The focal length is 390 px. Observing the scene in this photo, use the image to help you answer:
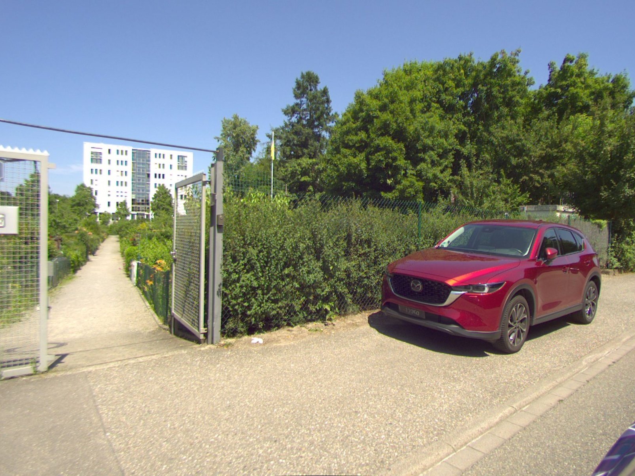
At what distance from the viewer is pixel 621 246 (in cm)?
1379

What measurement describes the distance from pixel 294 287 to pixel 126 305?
754 centimetres

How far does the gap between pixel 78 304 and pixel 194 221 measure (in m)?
8.36

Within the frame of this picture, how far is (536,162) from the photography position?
23.3 metres

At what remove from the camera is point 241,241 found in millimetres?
5011

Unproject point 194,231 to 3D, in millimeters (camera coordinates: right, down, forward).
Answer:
(-1650, -87, 5331)

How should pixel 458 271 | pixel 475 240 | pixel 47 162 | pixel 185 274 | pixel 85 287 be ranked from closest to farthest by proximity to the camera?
pixel 47 162
pixel 458 271
pixel 185 274
pixel 475 240
pixel 85 287

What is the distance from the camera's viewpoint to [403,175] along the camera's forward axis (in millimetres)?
25654

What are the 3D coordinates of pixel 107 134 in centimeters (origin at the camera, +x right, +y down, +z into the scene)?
(-212, -101, 402)

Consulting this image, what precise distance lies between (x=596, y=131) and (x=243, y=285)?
15.2 meters

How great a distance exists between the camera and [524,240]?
734 cm

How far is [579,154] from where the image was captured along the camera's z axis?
47.7ft

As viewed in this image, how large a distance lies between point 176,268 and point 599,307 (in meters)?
8.16

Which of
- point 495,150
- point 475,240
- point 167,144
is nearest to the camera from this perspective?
point 167,144

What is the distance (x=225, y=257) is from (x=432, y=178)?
71.8 ft

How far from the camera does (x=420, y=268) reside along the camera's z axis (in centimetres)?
514

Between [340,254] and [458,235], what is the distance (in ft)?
7.47

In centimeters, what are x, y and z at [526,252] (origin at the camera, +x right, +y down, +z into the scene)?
(299, 19, 557)

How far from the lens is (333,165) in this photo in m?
27.9

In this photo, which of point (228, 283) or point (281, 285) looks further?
point (281, 285)

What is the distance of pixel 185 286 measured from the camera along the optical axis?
18.8 feet

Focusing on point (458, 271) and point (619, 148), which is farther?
point (619, 148)

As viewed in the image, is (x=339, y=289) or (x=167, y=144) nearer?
(x=167, y=144)
